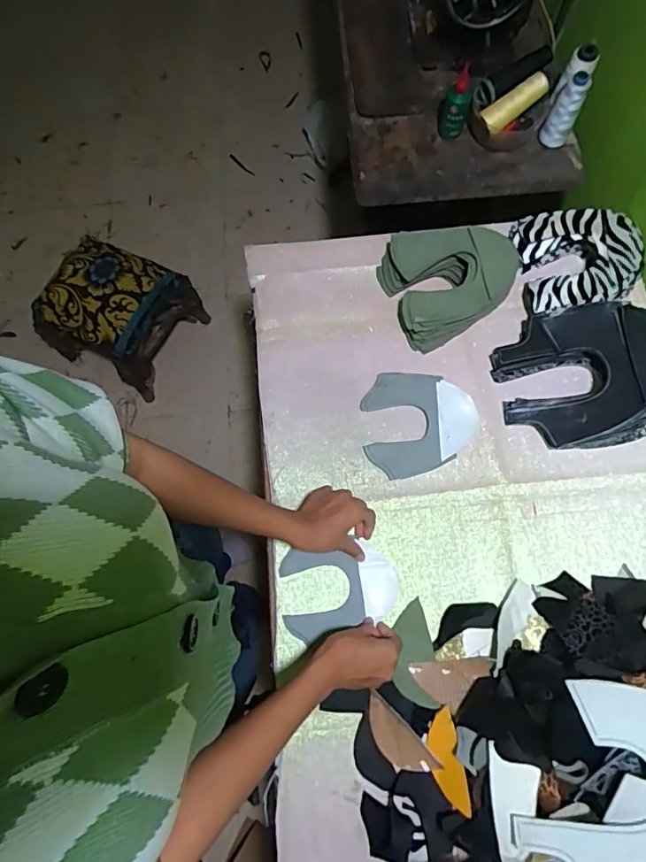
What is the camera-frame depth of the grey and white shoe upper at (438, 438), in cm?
70.6
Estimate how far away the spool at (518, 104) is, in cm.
80.8
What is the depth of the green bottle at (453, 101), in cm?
81.4
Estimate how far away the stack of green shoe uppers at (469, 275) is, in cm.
74.1
